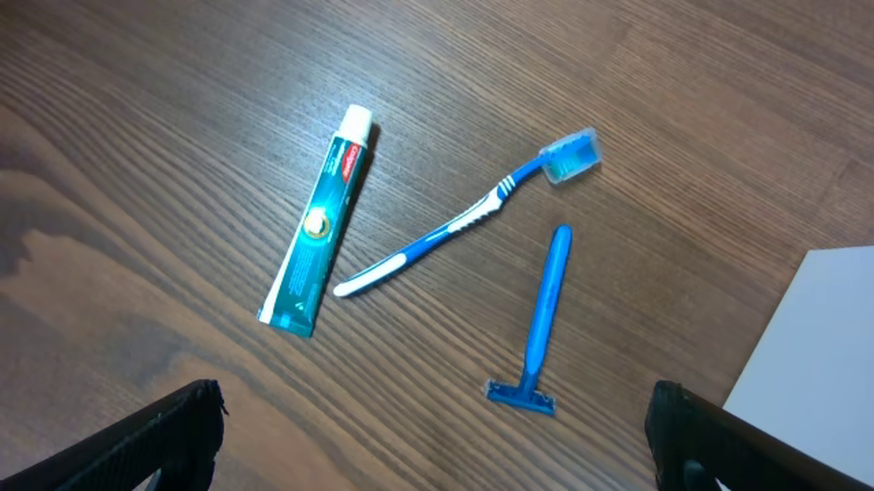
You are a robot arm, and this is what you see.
Is the gripper lined up with the blue toothbrush near column 464, row 217 to within 1.6 cm? Write 1 for yes and 0 for no.
Answer:
0
distance from camera to the blue razor near column 544, row 321?
Answer:
26.1 cm.
how much further does the gripper need to advance to be level with the teal toothpaste tube near column 318, row 224
Answer:
17.5 cm.
What advance is still needed to bring the fingertips level with the blue toothbrush near column 464, row 217?
Answer:
18.1 cm.
Horizontal alignment with the teal toothpaste tube near column 318, row 224 requires moving which way, left or right?
Answer:
Left.
